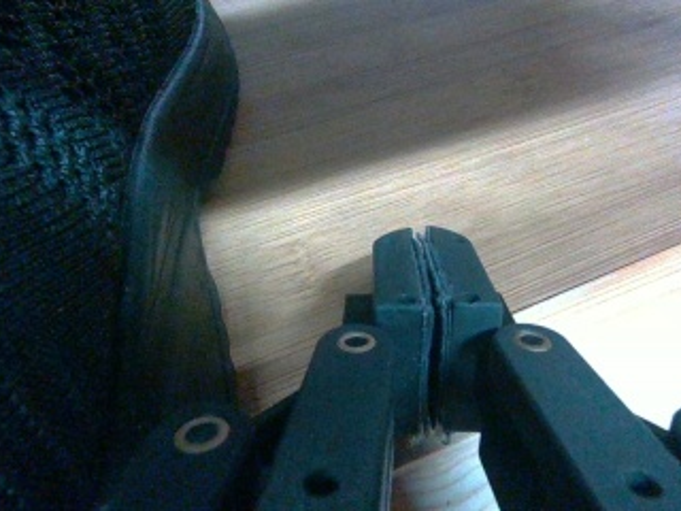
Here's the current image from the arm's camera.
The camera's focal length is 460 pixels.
i need the depth for the surface at column 592, row 228
Answer in metres.
About 0.120 meters.
Please report the distance between the lens and the surface at column 524, row 328. Answer in metres.
About 0.072 meters.
What is the depth value of the surface at column 196, row 363 in metres?
About 0.088 meters.
Depth reading at the surface at column 622, row 35 in metres?
About 0.163 meters.
